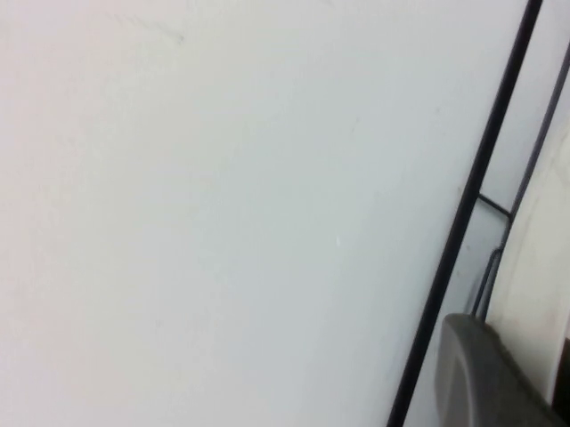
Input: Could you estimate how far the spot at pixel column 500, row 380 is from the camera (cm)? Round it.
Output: 8 centimetres from the camera.
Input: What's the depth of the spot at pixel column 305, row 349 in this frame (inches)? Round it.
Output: 14 inches from the camera.
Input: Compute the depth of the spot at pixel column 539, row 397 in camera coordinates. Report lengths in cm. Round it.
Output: About 8 centimetres from the camera.
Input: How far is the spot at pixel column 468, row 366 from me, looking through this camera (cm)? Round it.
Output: I'd estimate 9 centimetres.
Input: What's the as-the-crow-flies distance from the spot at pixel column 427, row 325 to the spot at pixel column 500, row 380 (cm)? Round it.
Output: They're about 33 centimetres apart.
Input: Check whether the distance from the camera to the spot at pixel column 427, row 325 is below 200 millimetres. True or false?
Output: false
